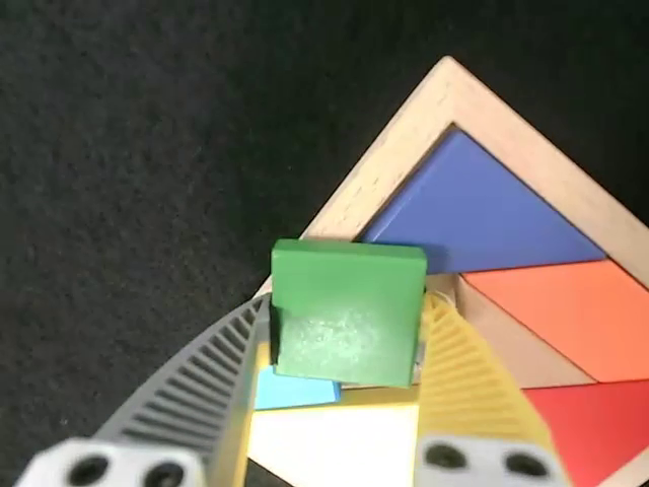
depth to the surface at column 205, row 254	0.121 meters
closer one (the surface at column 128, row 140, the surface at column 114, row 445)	the surface at column 114, row 445
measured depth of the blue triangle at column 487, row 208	0.108 meters
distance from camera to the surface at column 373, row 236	0.113 meters
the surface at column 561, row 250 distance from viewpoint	0.110 meters
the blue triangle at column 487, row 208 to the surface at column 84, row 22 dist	0.101 meters
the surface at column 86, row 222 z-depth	0.121 meters
